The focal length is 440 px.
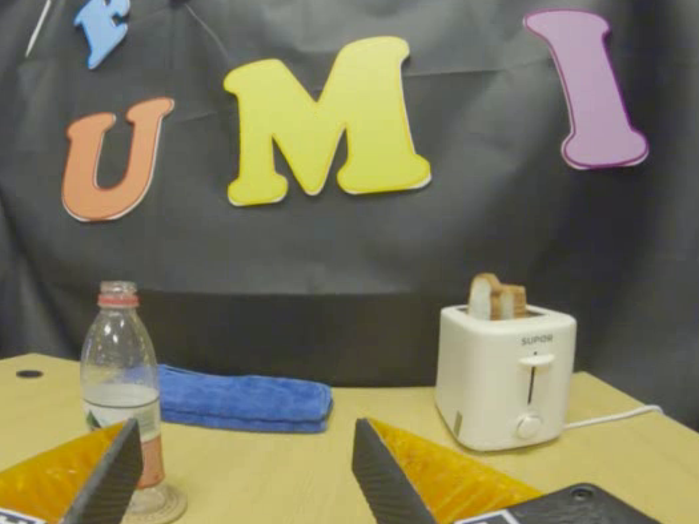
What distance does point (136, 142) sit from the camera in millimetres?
831

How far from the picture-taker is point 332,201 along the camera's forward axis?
71.9 centimetres

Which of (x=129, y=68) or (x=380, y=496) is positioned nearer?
(x=380, y=496)

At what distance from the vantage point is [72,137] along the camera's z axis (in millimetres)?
883

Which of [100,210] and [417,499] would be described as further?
[100,210]

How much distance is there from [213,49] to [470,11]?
1.733 ft

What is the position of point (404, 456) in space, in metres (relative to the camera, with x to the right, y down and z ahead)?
(0.019, 0.065, 0.119)

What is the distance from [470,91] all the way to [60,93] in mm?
1030

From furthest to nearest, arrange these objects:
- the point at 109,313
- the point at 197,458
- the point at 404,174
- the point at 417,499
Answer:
the point at 404,174 → the point at 197,458 → the point at 109,313 → the point at 417,499

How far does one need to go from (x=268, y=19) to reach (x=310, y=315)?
672 mm

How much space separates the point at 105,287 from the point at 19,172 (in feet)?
3.222

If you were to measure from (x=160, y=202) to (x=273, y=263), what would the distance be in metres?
0.285

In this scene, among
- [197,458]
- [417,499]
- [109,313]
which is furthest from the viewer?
[197,458]

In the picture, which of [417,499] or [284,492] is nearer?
[417,499]

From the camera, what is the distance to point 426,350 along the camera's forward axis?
2.235ft

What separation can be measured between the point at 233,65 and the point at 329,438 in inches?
30.37

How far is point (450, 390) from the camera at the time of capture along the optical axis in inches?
20.18

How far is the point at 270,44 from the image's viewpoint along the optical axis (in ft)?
2.493

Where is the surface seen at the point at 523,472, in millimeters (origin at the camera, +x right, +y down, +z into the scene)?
(187, 228, 363)

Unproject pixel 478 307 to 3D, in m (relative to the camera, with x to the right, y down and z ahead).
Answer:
(0.159, 0.060, 0.517)

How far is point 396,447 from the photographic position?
125mm

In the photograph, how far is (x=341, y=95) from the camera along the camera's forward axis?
719 mm

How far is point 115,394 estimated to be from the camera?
10.30 inches
